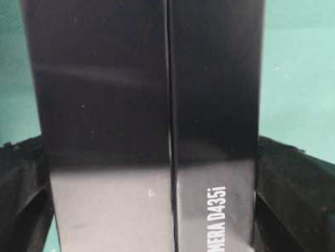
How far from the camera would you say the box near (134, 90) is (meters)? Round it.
about 0.12 meters
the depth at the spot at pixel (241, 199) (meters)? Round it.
about 0.14 meters
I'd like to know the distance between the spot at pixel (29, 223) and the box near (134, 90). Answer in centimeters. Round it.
about 5 centimeters
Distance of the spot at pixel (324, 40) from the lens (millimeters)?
about 290 millimeters
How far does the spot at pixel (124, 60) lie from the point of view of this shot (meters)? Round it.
about 0.11 meters
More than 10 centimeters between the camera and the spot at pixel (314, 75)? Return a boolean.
true
